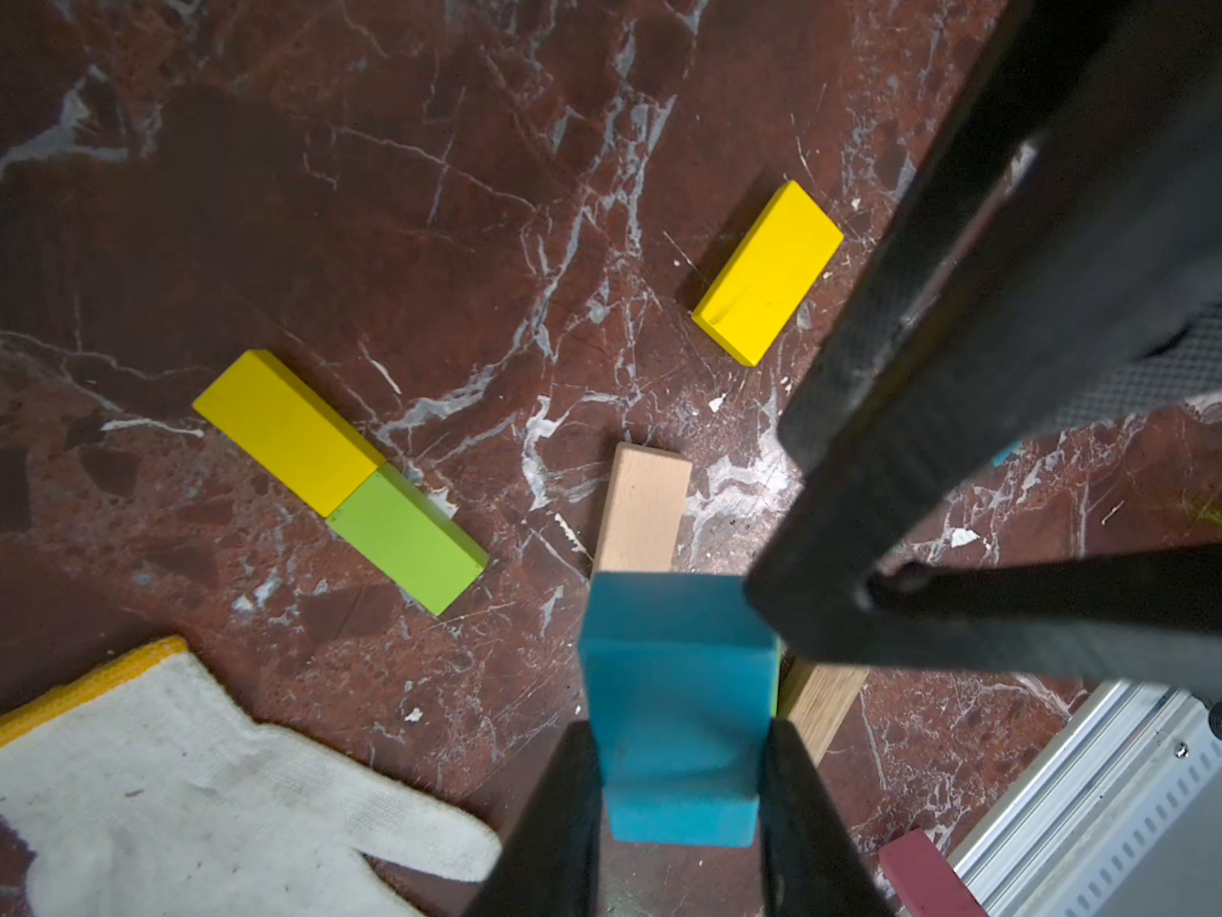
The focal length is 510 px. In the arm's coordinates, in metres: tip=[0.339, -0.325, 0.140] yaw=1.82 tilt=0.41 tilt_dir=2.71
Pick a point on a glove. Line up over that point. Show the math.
Glove: at (178, 810)
Where the gripper would land: (682, 747)
Error right in the image: about -0.155 m
Error up in the image: about -0.080 m
Image right, in the arm's axes = (cos(yaw), sin(yaw)) = (cos(1.82), sin(1.82)) = (-0.247, 0.969)
Image up, in the arm's axes = (-sin(yaw), cos(yaw)) = (-0.969, -0.247)
Move = error right * image right + error up * image up = -0.155 * (-0.247, 0.969) + (-0.080) * (-0.969, -0.247) = (0.116, -0.130) m
Target = tip + move = (0.339, -0.325) + (0.116, -0.130) = (0.455, -0.455) m
Distance to move = sqrt(0.116^2 + (-0.130)^2) = 0.174 m
Lined up to begin with (within 0.02 m)? 0.174 >= 0.02, so no
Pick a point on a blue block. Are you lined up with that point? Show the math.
Blue block: at (677, 647)
Where the gripper would land: (682, 747)
Error right in the image: about -0.005 m
Error up in the image: about 0.028 m
Image right, in the arm's axes = (cos(yaw), sin(yaw)) = (cos(1.82), sin(1.82)) = (-0.247, 0.969)
Image up, in the arm's axes = (-sin(yaw), cos(yaw)) = (-0.969, -0.247)
Move = error right * image right + error up * image up = -0.005 * (-0.247, 0.969) + 0.028 * (-0.969, -0.247) = (-0.026, -0.012) m
Target = tip + move = (0.339, -0.325) + (-0.026, -0.012) = (0.313, -0.337) m
Distance to move = sqrt((-0.026)^2 + (-0.012)^2) = 0.029 m
Lined up (within 0.02 m)? 0.029 >= 0.02, so no
